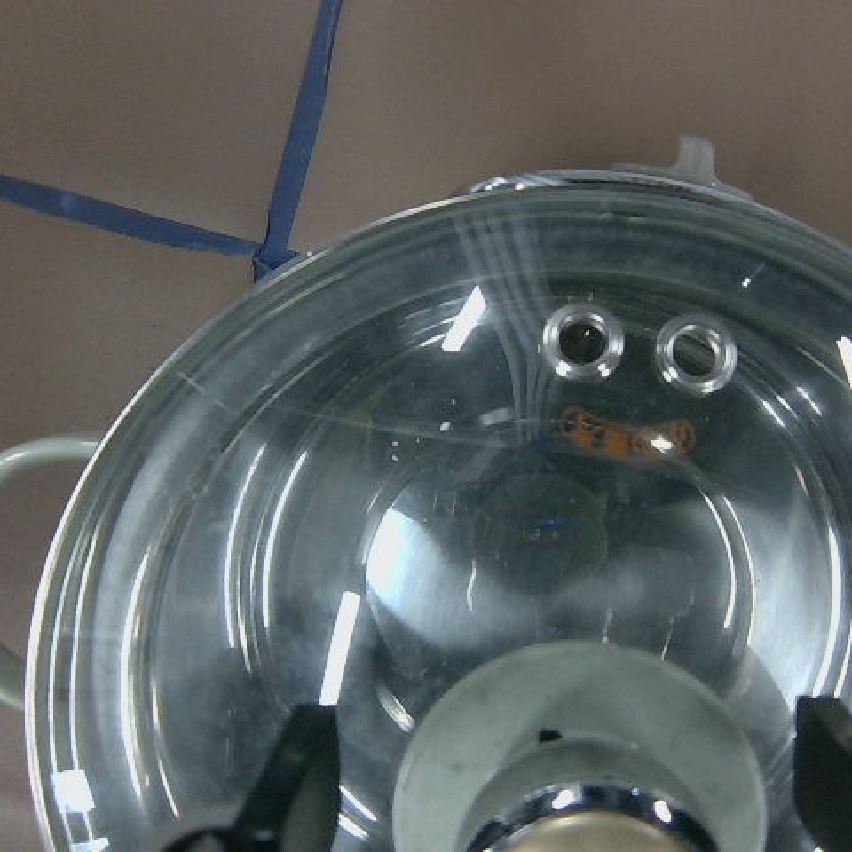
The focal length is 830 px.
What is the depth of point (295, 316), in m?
0.178
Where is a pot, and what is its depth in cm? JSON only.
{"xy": [593, 453], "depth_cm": 27.3}
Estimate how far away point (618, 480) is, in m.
0.279
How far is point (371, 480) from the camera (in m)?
0.272
